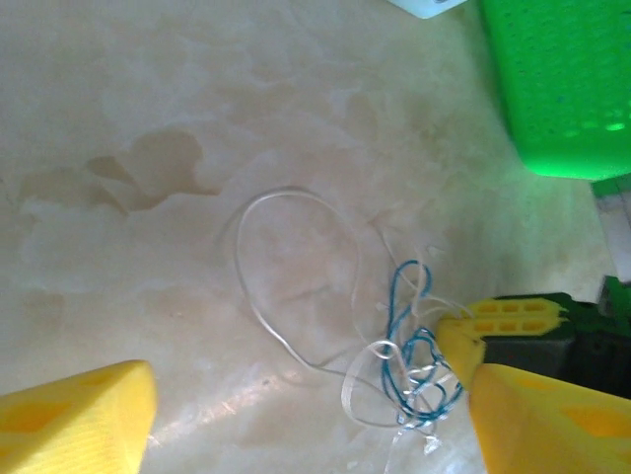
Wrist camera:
Is pixel (618, 349) nearer the camera than pixel (429, 197), or is it the reverse? Use a full sentence.
Of pixel (618, 349) and pixel (429, 197), the camera is closer to pixel (618, 349).
which is nearer, pixel (338, 202) or the blue knot near (414, 346)
Use a full sentence.
Of pixel (338, 202) and the blue knot near (414, 346), nearest the camera position is pixel (338, 202).
What depth does the camera see pixel (402, 50) at? Use a full sentence.
The camera sees pixel (402, 50) at a depth of 21.4 cm.
Calculate the distance from the blue knot near (414, 346) to pixel (479, 298). Use a full sentence.
The straight-line distance between the blue knot near (414, 346) and pixel (479, 298) is 6.9 cm.
closer one? pixel (186, 230) / pixel (400, 70)
Use a full sentence.
Between pixel (186, 230) and pixel (400, 70), the one more in the foreground is pixel (186, 230).
what is distance of pixel (479, 298) to the camera
Use a full sentence.
The scene depth at pixel (479, 298) is 25.7 cm.
how far apart pixel (402, 50) and pixel (429, 197)
Use a full sentence.
Pixel (402, 50) and pixel (429, 197) are 8.3 cm apart.
